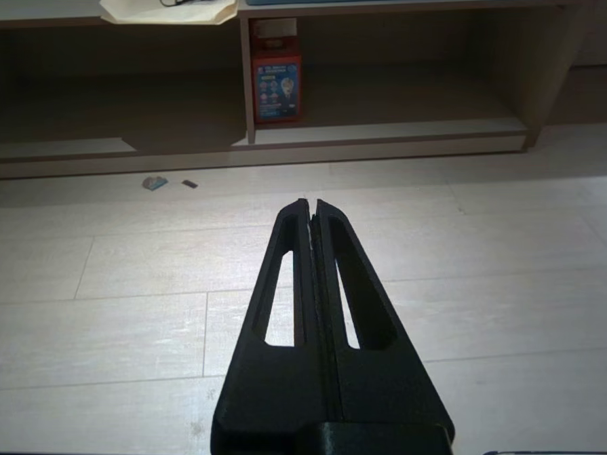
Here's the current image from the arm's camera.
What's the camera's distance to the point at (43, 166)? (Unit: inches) Approx. 46.1 in
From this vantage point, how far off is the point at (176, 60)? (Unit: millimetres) Approx. 1505 mm
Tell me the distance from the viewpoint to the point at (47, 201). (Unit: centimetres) Approx. 112.3 cm
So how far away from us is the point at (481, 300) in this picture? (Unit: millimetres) Approx. 941 mm
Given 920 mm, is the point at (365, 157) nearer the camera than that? Nope
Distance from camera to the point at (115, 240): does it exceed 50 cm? Yep
